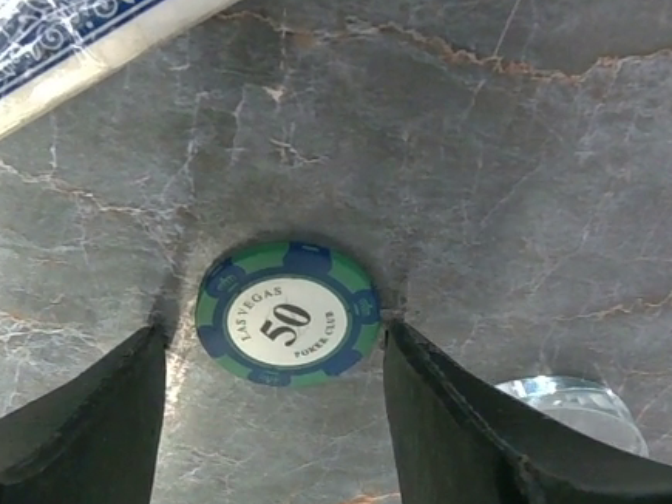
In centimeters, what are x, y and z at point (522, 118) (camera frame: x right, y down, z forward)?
(3.3, -2.4, 12.2)

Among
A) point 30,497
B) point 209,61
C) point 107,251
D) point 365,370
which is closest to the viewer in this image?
point 30,497

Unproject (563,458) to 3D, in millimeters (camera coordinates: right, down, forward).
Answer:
(25, 23, 75)

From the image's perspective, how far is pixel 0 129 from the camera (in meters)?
0.10

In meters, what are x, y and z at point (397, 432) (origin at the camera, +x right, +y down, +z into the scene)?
(0.012, 0.036, 0.134)

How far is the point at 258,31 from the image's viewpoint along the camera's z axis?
0.11m

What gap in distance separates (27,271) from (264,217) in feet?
0.17

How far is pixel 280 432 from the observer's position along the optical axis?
0.561 ft

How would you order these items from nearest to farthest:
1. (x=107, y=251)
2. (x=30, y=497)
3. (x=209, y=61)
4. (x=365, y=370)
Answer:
(x=30, y=497) → (x=209, y=61) → (x=107, y=251) → (x=365, y=370)

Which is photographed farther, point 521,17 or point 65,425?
point 521,17

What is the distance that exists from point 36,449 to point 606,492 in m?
0.06

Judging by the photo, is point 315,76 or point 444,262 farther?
point 444,262

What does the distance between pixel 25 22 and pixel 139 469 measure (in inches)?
3.02

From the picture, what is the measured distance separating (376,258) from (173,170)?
0.147 feet

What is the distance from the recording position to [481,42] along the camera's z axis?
113mm

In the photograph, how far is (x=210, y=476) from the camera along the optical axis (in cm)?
18.1

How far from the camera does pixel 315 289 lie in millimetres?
139

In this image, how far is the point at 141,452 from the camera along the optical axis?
11.7cm

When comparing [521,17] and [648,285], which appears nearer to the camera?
[521,17]

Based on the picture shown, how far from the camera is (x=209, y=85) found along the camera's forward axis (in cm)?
11.4

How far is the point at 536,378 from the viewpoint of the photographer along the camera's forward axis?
164mm

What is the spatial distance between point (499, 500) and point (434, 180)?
6.8 cm

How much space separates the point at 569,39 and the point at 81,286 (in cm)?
10.5
